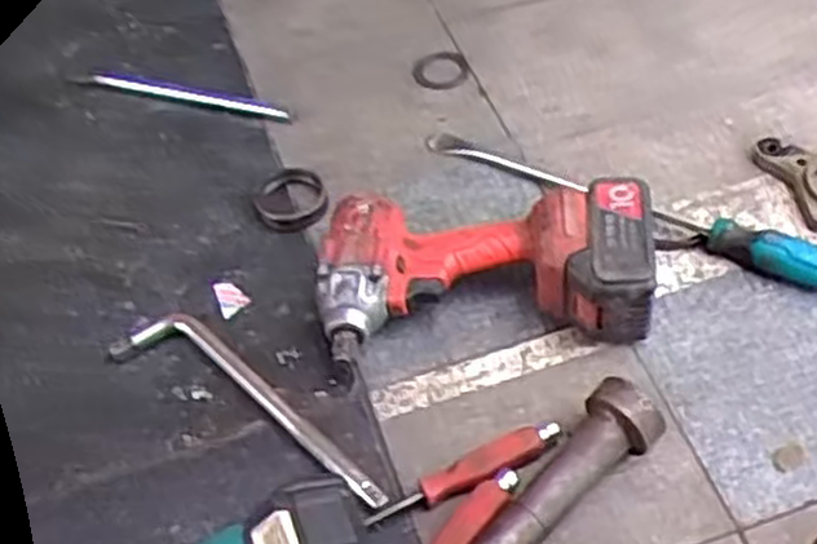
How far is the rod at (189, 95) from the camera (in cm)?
90.8
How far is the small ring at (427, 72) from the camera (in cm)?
94.9
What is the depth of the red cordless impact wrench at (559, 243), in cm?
74.8
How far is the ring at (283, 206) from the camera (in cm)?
83.8
